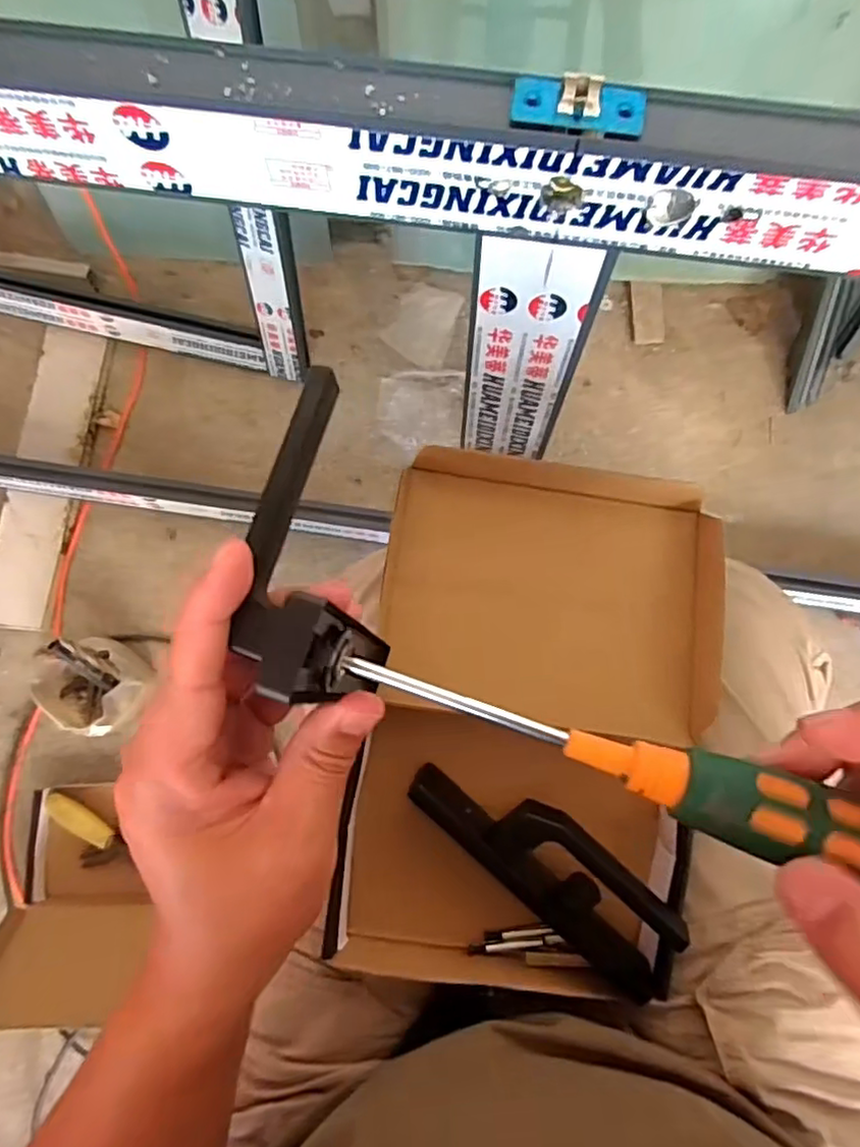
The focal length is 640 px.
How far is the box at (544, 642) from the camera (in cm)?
39.2
